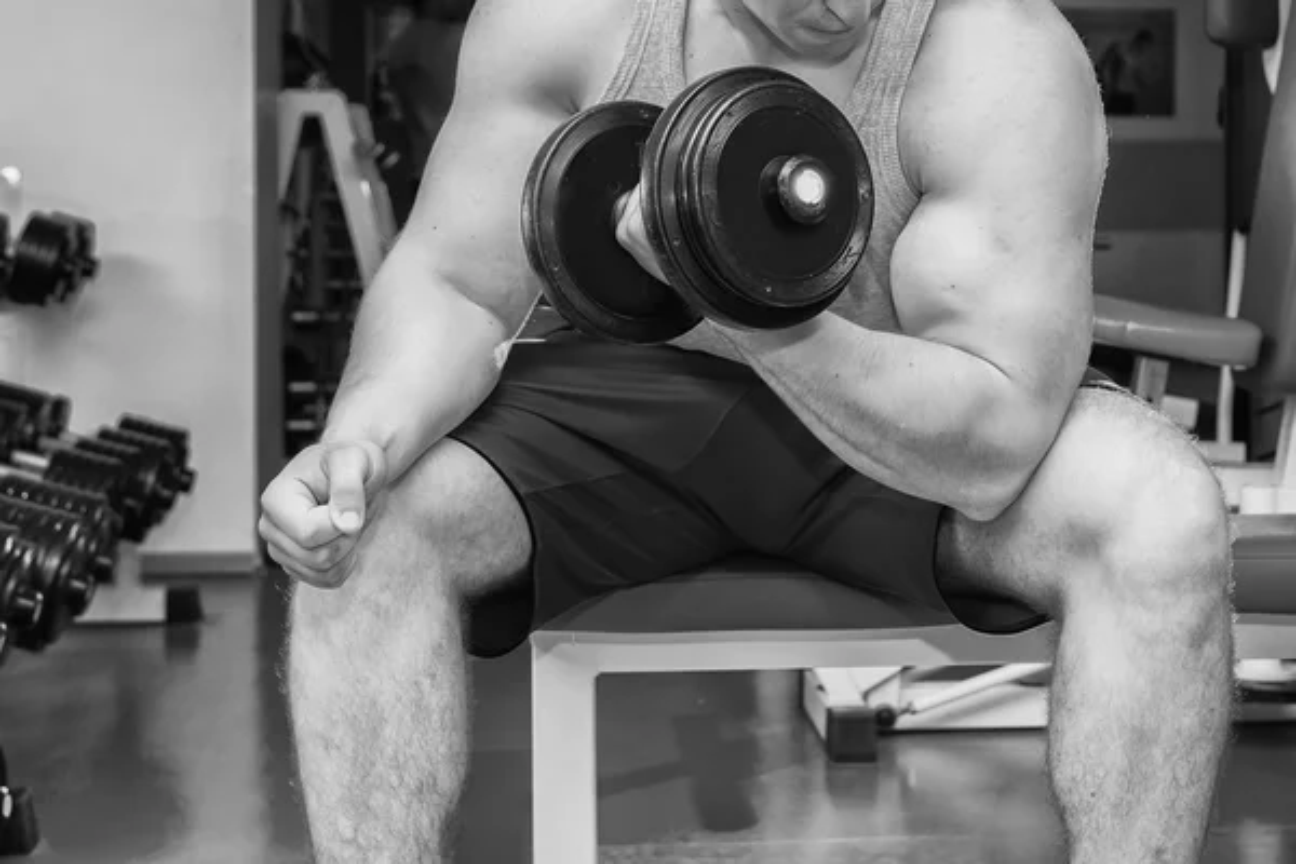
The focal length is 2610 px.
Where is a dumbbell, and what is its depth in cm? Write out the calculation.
Location: (700, 210)
Opposite edges: (523, 240), (869, 176)
Size in the image = √((869 − 523)² + (240 − 176)²) = 352 px
Real size ≈ 25.3 cm
Depth = focal length × real size ÷ size in the image = 2610 × 25.3 ÷ 352 = 187.6 cm
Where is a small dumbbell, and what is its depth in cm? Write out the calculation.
Location: (169, 437)
Opposite edges: (122, 415), (195, 474)
Size in the image = √((195 − 122)² + (474 − 415)²) = 94 px
Real size ≈ 16.9 cm
Depth = focal length × real size ÷ size in the image = 2610 × 16.9 ÷ 94 = 469.2 cm
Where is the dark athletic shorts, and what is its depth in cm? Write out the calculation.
Location: (685, 487)
Opposite edges: (452, 435), (1042, 616)
Size in the image = √((1042 − 452)² + (616 − 435)²) = 617 px
Real size ≈ 50.9 cm
Depth = focal length × real size ÷ size in the image = 2610 × 50.9 ÷ 617 = 215.3 cm
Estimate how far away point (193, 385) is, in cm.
532.6
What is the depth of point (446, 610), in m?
2.04
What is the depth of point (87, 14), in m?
5.24
